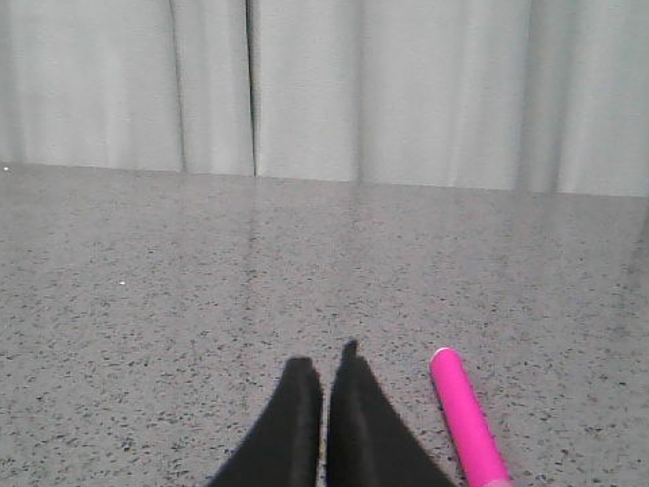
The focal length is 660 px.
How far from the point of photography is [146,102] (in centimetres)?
65.3

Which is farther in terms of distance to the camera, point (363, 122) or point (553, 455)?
point (363, 122)

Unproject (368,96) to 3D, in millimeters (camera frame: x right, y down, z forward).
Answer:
(45, -150, 673)

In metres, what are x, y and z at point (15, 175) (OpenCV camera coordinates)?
(-0.295, -0.066, 0.641)

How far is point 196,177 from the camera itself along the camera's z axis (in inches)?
25.87

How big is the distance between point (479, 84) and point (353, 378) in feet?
1.867

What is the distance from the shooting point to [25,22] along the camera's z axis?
0.645 metres

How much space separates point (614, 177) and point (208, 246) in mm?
420

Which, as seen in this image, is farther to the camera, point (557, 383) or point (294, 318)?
point (294, 318)

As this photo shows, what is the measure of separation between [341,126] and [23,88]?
31.9 centimetres

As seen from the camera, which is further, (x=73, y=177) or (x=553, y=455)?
(x=73, y=177)

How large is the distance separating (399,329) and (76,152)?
0.449m

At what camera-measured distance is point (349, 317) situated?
0.388 m

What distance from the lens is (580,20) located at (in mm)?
617

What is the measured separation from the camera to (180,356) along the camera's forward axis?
340 millimetres

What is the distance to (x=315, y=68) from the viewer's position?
0.634 m

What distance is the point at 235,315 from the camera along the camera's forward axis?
1.260ft
